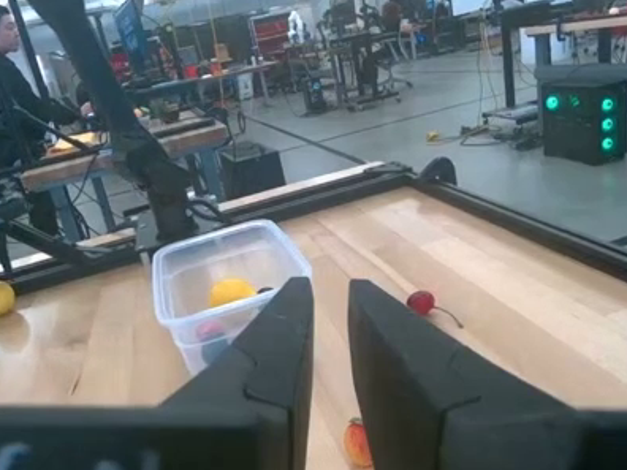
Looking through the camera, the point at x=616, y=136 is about 3.22 m away.
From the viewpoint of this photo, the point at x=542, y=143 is 3.68 m away.
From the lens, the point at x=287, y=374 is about 0.07 m away.
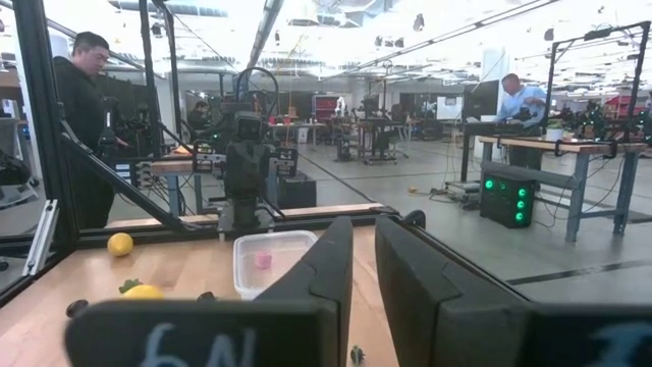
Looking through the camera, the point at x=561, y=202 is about 3.46 m away.
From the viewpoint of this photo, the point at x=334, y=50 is 5.16 m away.
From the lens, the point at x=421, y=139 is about 5.38 m away.
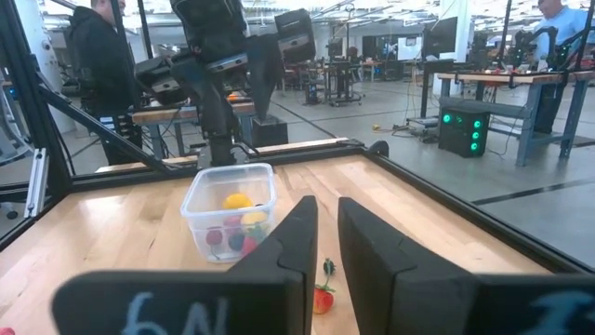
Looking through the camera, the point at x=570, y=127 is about 3.14 m away.
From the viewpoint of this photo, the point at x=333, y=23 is 4.55 m away.
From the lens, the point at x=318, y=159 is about 0.79 m away.
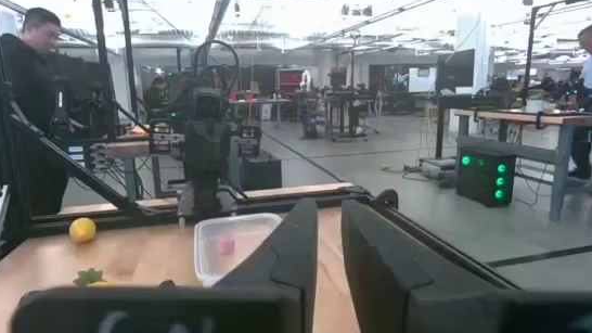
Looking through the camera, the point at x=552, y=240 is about 2.60 m away.
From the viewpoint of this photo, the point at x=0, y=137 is 0.61 m away.
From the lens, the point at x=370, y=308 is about 0.08 m away.
